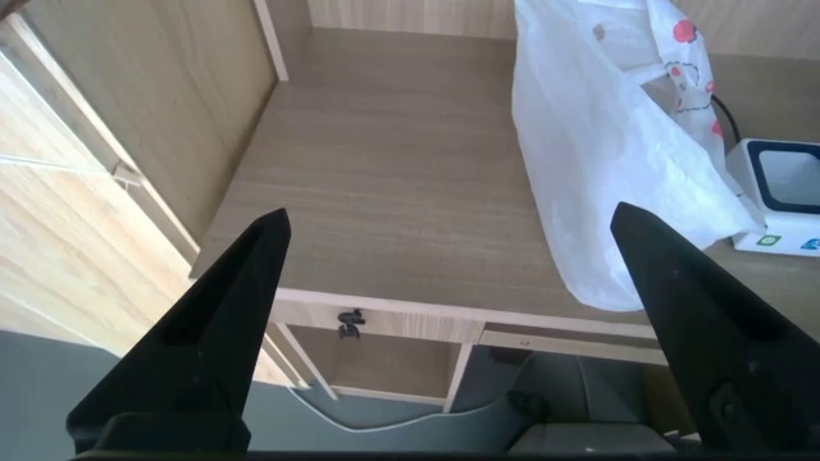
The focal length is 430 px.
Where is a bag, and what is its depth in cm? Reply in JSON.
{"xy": [622, 145], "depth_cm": 29.7}
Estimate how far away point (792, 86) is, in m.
0.60
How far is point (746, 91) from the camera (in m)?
0.59
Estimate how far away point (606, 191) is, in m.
0.32
